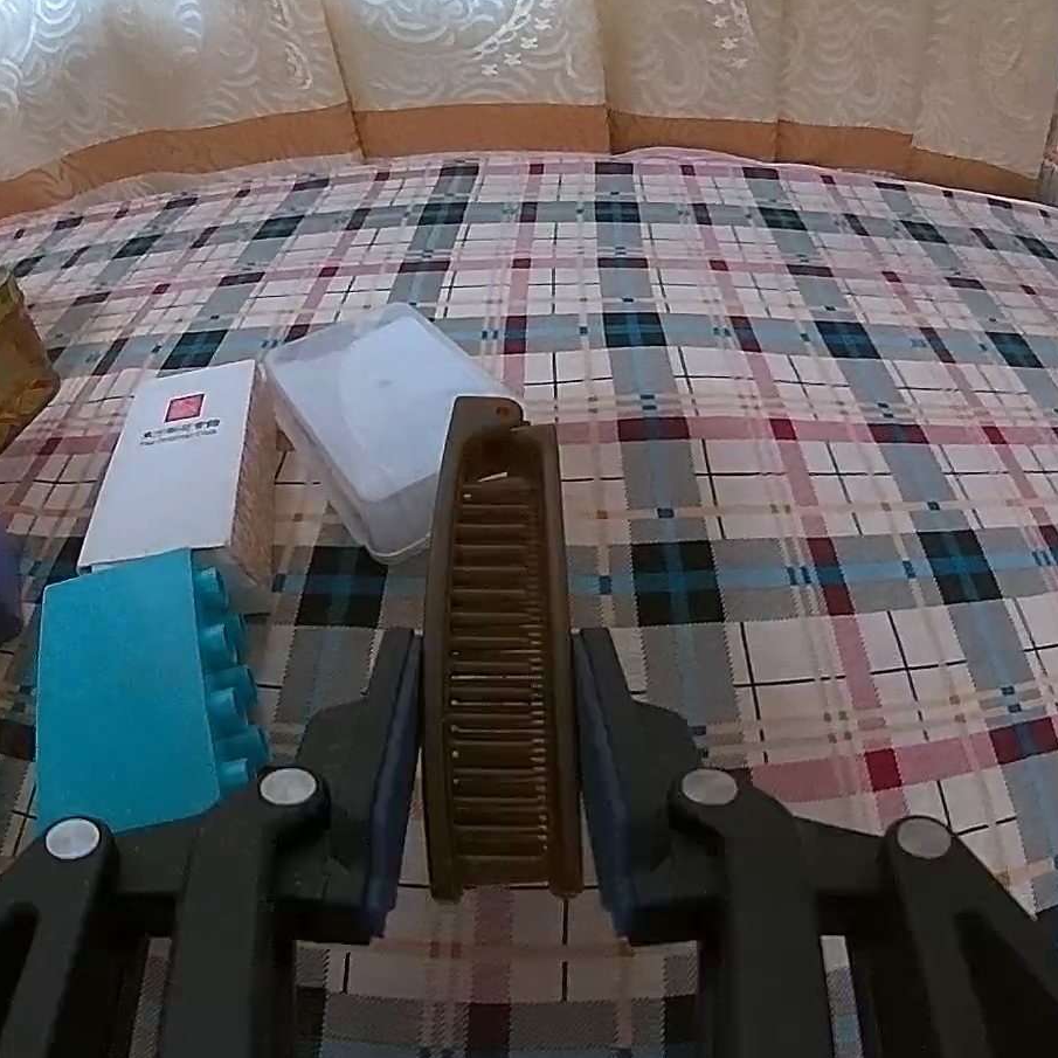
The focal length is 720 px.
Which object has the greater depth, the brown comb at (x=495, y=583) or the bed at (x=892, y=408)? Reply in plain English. Of the pair the brown comb at (x=495, y=583) and the bed at (x=892, y=408), the one farther out is the bed.
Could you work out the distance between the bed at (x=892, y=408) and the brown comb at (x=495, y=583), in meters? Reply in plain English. Between the bed at (x=892, y=408) and the brown comb at (x=495, y=583), the distance is 0.166 m.
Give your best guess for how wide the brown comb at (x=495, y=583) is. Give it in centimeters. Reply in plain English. The estimated width of the brown comb at (x=495, y=583) is 2.4 cm.
